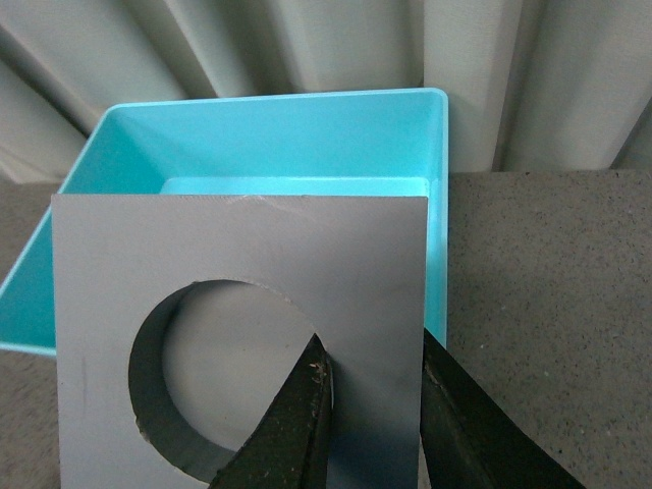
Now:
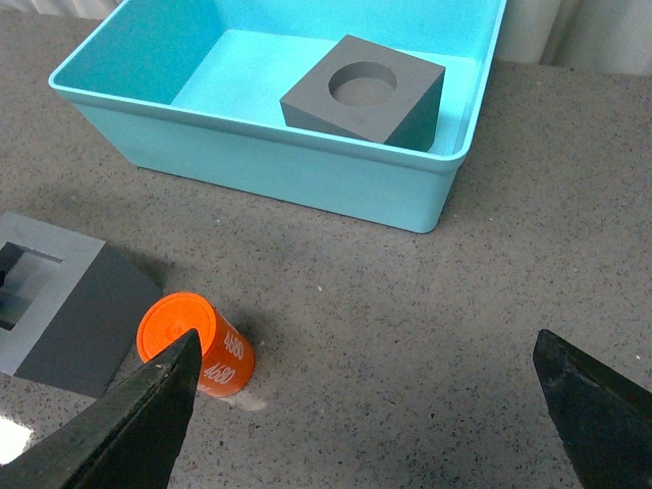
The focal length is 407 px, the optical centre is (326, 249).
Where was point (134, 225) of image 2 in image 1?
hidden
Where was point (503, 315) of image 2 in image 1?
out of view
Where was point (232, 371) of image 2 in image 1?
out of view
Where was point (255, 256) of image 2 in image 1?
hidden
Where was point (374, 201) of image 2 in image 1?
hidden
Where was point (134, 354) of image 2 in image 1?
out of view
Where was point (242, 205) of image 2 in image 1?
hidden
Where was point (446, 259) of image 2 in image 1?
hidden
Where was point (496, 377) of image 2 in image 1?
out of view
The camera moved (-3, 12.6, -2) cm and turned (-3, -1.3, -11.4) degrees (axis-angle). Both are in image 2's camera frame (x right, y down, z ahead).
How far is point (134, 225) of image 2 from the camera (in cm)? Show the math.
Same point in image 1: hidden, so can't triangulate
Depth ≈ 35.6 cm
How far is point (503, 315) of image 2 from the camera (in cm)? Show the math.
Same point in image 1: out of view, so can't triangulate
Depth ≈ 28.2 cm
